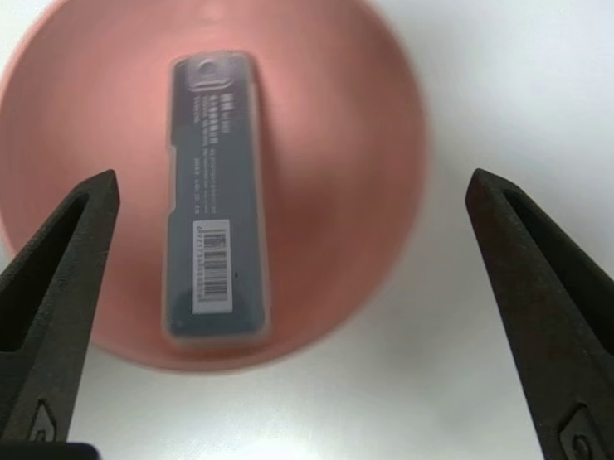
Jaw opening for the case?
[A] 34 mm
[B] 20 mm
-> [A] 34 mm
Of the two, the case and the bowl, which one is farther back?
[A] the case
[B] the bowl
-> [B] the bowl
